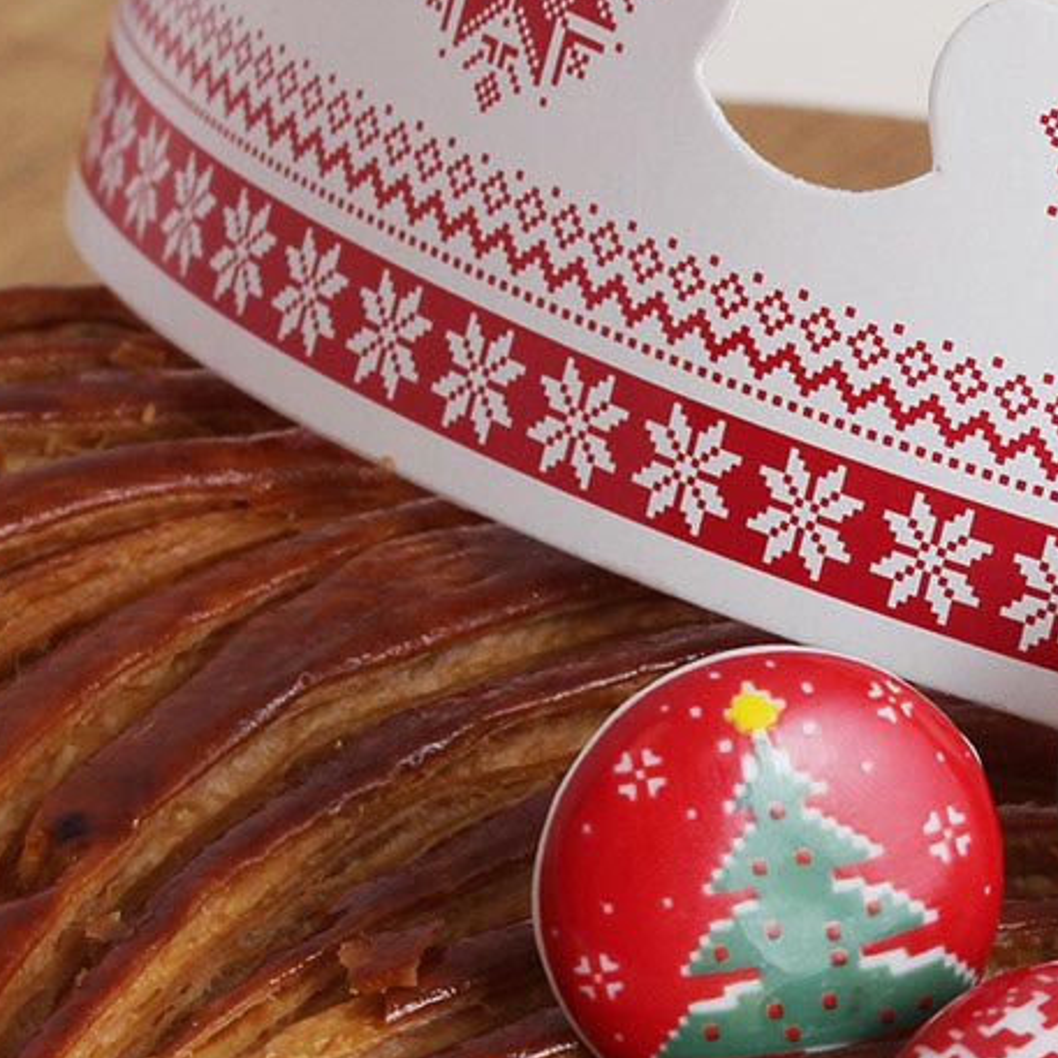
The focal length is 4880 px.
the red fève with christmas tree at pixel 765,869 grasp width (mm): 25
